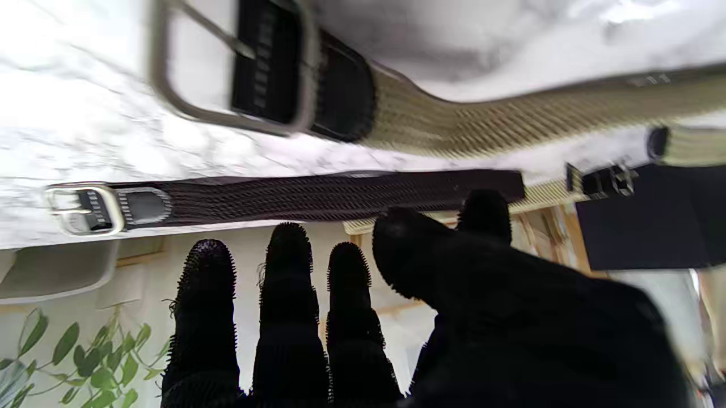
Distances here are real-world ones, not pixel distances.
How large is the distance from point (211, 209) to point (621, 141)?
1.253ft

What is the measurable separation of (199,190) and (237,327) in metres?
0.340

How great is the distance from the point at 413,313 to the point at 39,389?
1.952ft

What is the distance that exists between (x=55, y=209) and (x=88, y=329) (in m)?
0.367

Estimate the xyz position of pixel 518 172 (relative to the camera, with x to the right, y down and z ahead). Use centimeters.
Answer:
(18.5, -4.0, 35.1)

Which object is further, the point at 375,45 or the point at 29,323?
the point at 29,323

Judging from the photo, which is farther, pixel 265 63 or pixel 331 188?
pixel 331 188

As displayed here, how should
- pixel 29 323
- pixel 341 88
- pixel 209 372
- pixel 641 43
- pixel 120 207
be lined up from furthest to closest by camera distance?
pixel 29 323
pixel 120 207
pixel 641 43
pixel 341 88
pixel 209 372

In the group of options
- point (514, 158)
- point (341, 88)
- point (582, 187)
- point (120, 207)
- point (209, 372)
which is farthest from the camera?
point (582, 187)

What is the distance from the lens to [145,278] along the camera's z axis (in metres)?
0.505

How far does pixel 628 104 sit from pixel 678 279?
144.9 centimetres

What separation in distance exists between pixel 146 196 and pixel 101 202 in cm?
2.9

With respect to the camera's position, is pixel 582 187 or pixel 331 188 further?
pixel 582 187

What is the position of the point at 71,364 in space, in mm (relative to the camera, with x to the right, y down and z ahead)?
(-413, 228, 441)

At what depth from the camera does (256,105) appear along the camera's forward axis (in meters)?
0.088

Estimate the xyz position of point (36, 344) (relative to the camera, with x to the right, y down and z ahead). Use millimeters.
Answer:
(-476, 204, 451)

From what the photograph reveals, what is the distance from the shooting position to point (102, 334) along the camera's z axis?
463 millimetres

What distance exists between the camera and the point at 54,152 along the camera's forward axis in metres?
0.163

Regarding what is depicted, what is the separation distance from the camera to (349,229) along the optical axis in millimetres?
433

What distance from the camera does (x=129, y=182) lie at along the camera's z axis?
22.1cm

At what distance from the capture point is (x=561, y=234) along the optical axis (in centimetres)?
89.3

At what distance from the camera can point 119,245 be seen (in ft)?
1.734

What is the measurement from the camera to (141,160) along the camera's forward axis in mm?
188
